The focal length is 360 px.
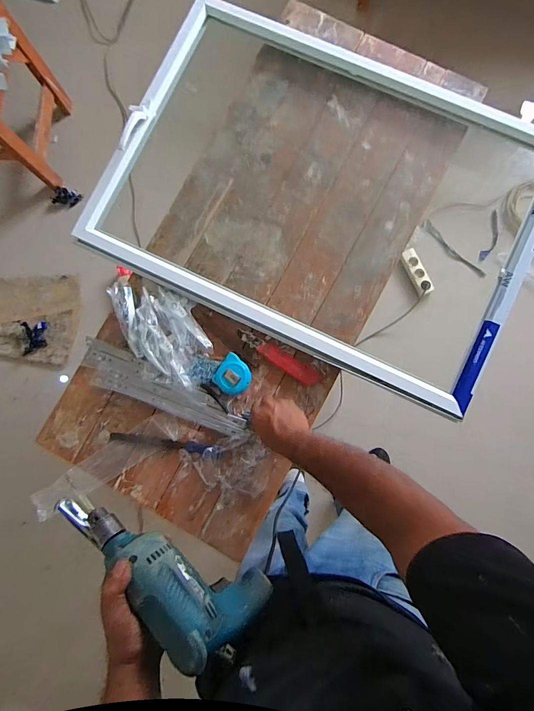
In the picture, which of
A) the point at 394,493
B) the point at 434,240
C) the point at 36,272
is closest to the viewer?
the point at 394,493

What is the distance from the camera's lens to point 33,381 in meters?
1.344

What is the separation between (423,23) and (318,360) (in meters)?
2.115

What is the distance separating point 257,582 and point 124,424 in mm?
383

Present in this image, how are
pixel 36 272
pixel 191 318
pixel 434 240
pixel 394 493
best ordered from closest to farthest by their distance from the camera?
pixel 394 493
pixel 191 318
pixel 434 240
pixel 36 272

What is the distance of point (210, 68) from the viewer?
1.307 m

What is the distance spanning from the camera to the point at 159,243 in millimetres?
733

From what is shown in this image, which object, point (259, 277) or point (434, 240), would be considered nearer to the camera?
point (259, 277)

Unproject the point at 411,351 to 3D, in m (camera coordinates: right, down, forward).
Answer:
(0.550, -0.016, 1.350)

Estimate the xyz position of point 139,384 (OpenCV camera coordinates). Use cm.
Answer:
(-25.3, 5.7, 70.8)

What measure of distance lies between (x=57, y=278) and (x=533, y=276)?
182.5 cm

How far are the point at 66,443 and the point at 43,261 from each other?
1.213m

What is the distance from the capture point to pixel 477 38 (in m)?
1.772

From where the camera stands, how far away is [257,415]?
0.616 m

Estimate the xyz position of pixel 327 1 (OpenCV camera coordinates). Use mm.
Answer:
(349, -2037, 2044)

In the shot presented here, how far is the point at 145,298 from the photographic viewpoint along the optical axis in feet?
2.290

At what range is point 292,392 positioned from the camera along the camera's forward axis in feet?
2.297

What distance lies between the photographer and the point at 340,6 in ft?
6.647

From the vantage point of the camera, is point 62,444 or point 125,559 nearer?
point 125,559

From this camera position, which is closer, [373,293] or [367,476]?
[367,476]

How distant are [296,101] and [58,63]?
4.562ft

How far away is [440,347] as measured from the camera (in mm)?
1359

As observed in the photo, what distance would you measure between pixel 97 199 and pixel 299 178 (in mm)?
409
